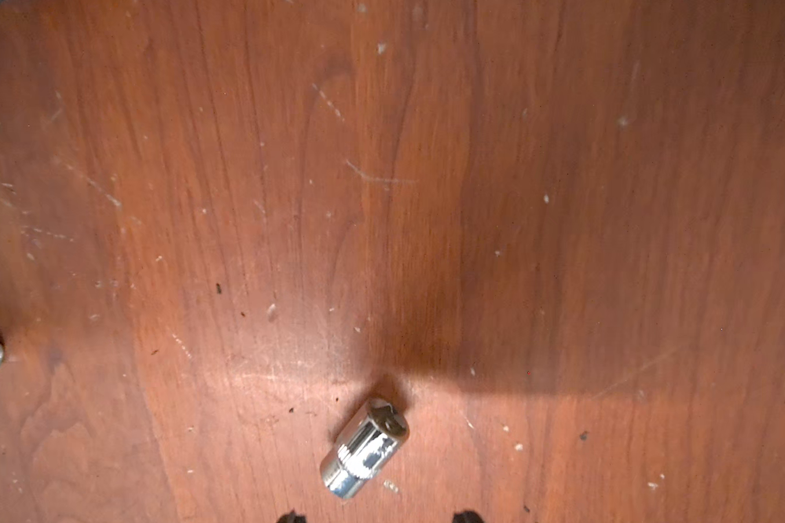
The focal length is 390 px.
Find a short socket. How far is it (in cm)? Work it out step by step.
Position in the image: (375, 434)
Opposite edges: (327, 487), (396, 409)
Apparent size = √((396 - 327)² + (487 - 409)²) = 104 px
Physical size ≈ 3.1 cm
Depth = focal length · physical size / apparent size = 390 · 3.1 / 104 = 11.6 cm
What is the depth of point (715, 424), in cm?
12.1
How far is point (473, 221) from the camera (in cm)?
10.7
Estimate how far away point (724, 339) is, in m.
0.112
